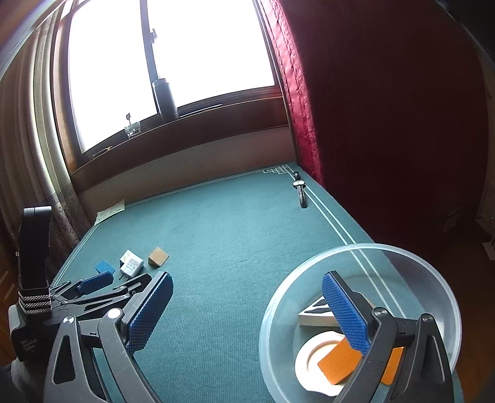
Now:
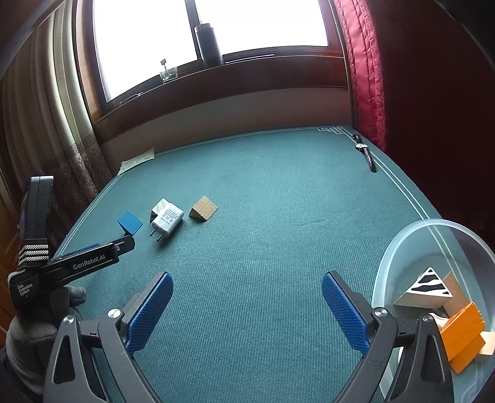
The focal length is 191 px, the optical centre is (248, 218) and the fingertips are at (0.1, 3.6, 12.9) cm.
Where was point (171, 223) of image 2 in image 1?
[134, 269]
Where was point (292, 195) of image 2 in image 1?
[225, 240]
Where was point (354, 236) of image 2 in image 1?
[270, 271]
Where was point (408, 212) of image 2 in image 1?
[331, 241]
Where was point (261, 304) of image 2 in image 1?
[192, 326]
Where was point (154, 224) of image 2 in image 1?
[121, 271]
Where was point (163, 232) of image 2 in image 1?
[128, 277]
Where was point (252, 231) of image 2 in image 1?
[191, 273]
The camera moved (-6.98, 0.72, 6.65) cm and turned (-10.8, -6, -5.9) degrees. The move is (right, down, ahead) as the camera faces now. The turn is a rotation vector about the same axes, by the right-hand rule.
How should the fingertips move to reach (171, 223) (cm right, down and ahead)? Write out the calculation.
In image 1: (134, 269)
Lens distortion: too large to triangulate
Depth ≈ 24.8 cm
Right of the camera ≈ -10.7 cm
Down from the camera ≈ 0.7 cm
From the fingertips = (right, down, depth) - fingertips = (-10.7, 0.7, 24.8) - (0.1, 3.6, 12.9) = (-10.8, -2.9, 11.9) cm
Would closing now pinch that exact spot? no
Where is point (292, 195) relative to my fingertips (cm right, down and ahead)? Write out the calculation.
In image 1: (225, 240)
Lens distortion: small
With the camera's turn undone = (225, 240) rotated by (10.8, 6, 5.9) degrees = (245, 202)
Shift in x = 245 - 292 = -47 px
Pixels from centre = 245 - 248 = -3 px
Depth = (focal length · move right - pixels from centre · move ahead) / shift = (191 · (-6.98) - (-3) · 6.65) / (-47) = (-1333.18 - (-19.95)) / (-47) = -1313.23 / (-47) = 27.9 cm
Right of the camera = (x - centre x) · depth / focal length = (292 - 248) · 27.9 / 191 = 6.4 cm
Down from the camera = (y - centre y) · depth / focal length = (195 - 218) · 27.9 / 191 = -3.4 cm
From the fingertips = (right, down, depth) - fingertips = (6.4, -3.4, 27.9) - (0.1, 3.6, 12.9) = (6.3, -7.0, 15.0) cm
Would closing now pinch that exact spot? no
